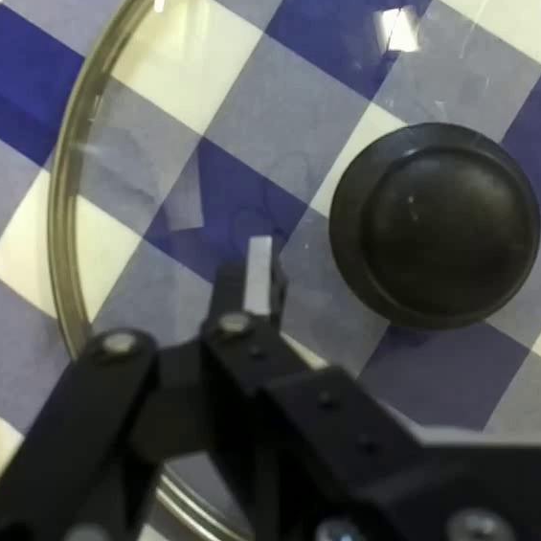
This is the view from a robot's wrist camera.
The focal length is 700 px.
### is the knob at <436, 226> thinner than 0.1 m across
Yes

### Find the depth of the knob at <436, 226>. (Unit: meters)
0.182 m

